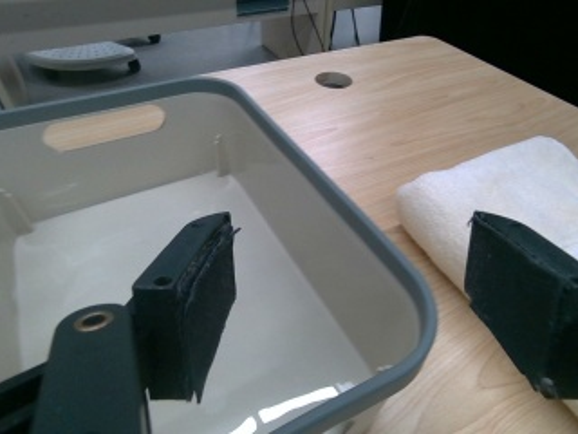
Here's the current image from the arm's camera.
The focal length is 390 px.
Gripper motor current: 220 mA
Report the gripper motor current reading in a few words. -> 220 mA
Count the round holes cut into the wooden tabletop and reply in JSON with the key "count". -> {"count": 1}
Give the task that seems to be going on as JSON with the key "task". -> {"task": "moving a white towel into or out of a plastic bin"}
Of the tub at (x=201, y=181) and the towel at (x=550, y=201), is the latter farther from the camera? -> nope
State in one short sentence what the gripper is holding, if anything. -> The gripper's jaws are open and it isn't holding anything.
